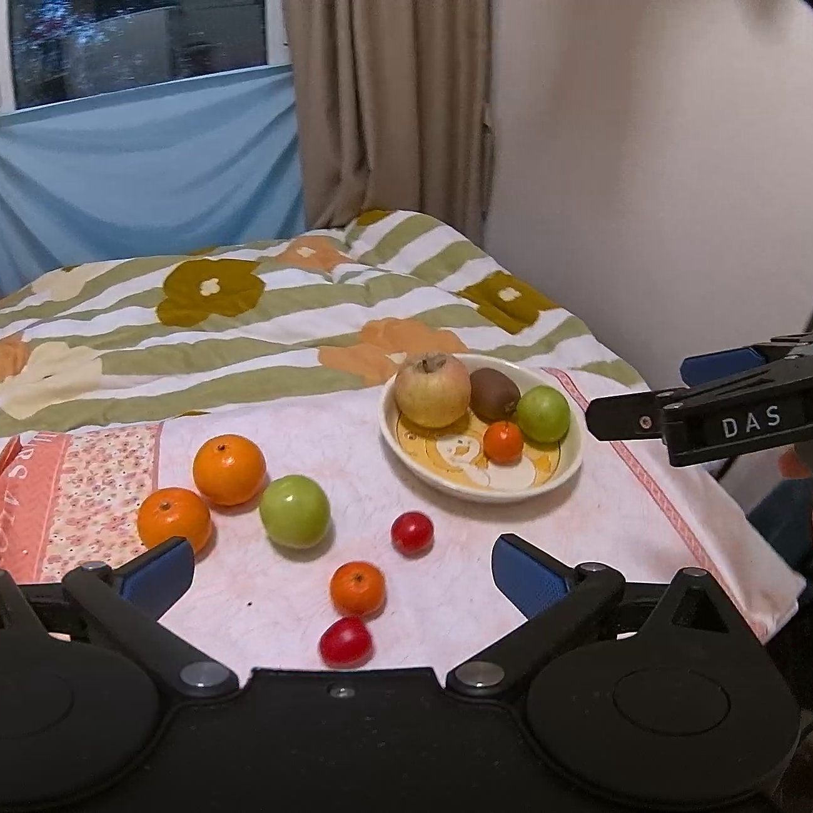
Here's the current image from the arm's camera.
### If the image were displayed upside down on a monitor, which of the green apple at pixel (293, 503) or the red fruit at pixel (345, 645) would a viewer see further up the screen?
The red fruit

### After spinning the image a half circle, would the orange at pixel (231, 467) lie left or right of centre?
Right

